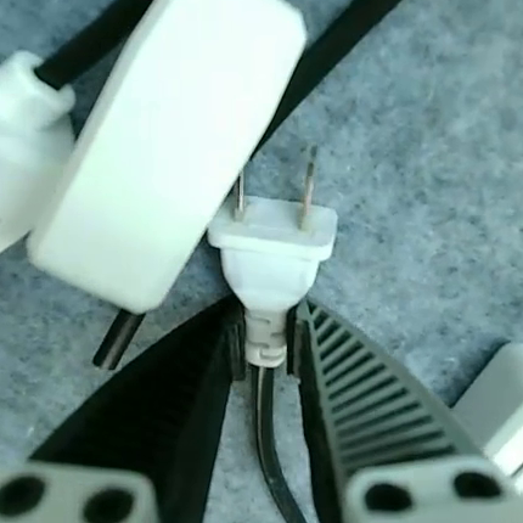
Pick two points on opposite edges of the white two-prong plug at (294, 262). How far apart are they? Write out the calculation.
Physical size ≈ 2.1 cm
Opposite edges: (229, 283), (331, 251)
Size in pixels = √((331 − 229)² + (283 − 251)²) = 107 px
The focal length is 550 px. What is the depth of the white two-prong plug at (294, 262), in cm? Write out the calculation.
Depth = focal length × physical size ÷ size in pixels = 550 × 2.1 ÷ 107 = 10.8 cm
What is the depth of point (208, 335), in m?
0.11
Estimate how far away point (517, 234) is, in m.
0.10
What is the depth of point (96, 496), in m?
0.07
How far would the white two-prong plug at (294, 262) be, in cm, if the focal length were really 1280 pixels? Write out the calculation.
Depth = focal length × physical size ÷ size in pixels = 1280 × 2.1 ÷ 107 = 25.1 cm
